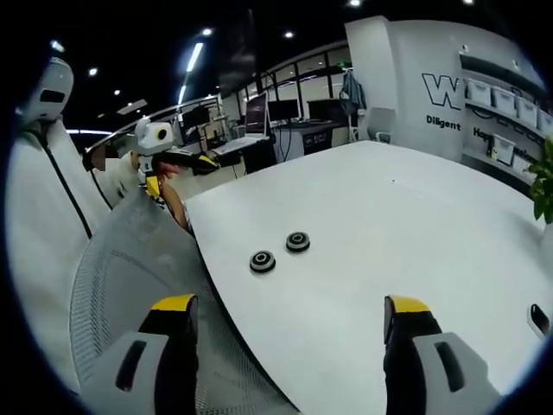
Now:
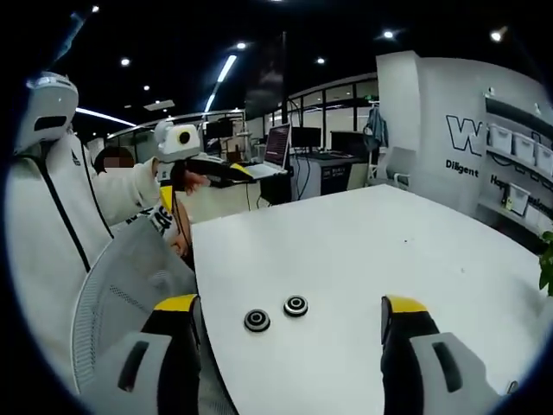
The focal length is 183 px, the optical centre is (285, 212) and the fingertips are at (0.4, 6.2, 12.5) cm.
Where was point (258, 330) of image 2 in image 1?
[264, 270]
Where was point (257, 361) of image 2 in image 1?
[267, 301]
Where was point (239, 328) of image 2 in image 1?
[245, 272]
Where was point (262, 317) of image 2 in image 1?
[266, 256]
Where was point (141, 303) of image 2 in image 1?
[144, 264]
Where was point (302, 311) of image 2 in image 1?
[305, 245]
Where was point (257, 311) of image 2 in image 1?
[261, 252]
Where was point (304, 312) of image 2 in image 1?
[307, 246]
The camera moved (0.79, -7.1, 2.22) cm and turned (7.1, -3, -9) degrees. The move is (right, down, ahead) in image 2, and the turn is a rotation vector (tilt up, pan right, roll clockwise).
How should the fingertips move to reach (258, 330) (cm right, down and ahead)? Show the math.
Match in image 1: (264, 270)
Lens distortion: too large to triangulate
Depth by eye ~ 25.6 cm
Right of the camera ~ -4.4 cm
Down from the camera ~ 19.5 cm
From the fingertips = (right, down, depth) - fingertips = (-4.4, 19.5, 25.6) - (0.4, 6.2, 12.5) = (-4.8, 13.3, 13.1) cm
Between the fingers? no
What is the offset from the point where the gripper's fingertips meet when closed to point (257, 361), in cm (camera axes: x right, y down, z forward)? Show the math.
Match in image 1: (267, 301)
Lens distortion: too large to triangulate
Depth by eye ~ 20.8 cm
Right of the camera ~ -4.3 cm
Down from the camera ~ 22.7 cm
From the fingertips = (right, down, depth) - fingertips = (-4.3, 22.7, 20.8) - (0.4, 6.2, 12.5) = (-4.7, 16.5, 8.3) cm
Between the fingers? no
